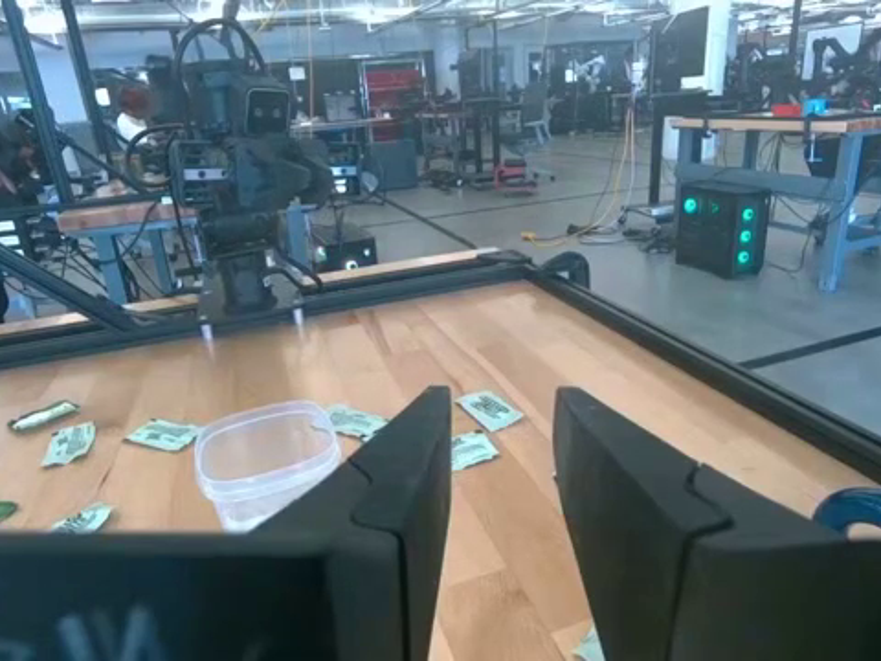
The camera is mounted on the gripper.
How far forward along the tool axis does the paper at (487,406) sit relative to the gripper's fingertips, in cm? 34.6 cm
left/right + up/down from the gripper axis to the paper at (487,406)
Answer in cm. 2.2 cm right, 17.9 cm down
